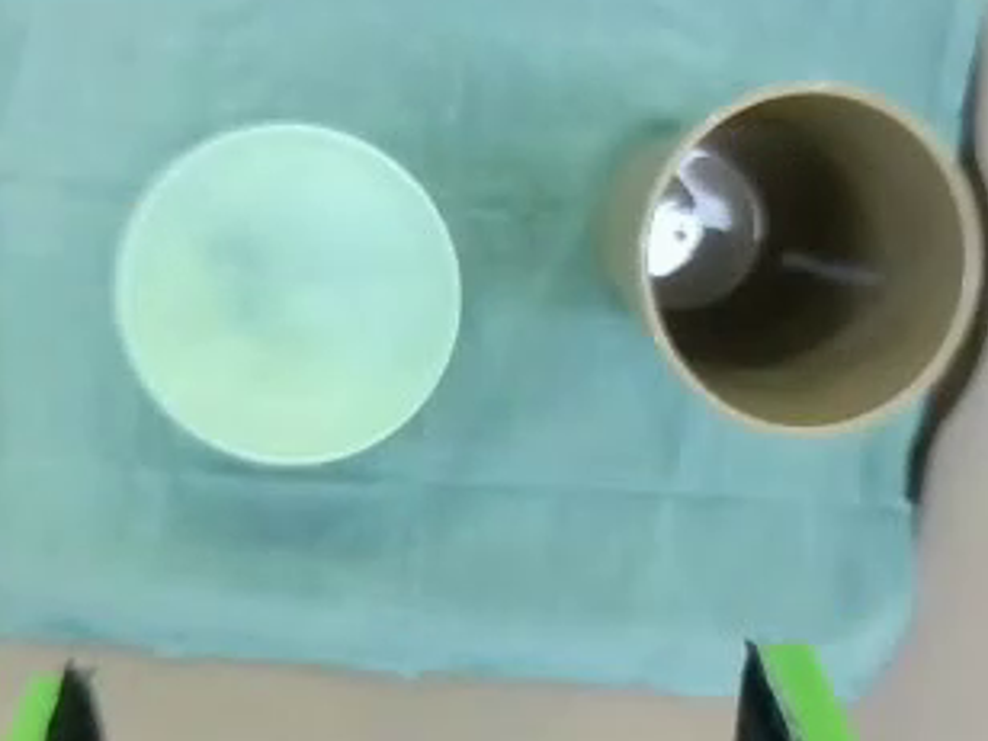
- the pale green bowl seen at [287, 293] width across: 0.117 m
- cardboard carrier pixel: not visible
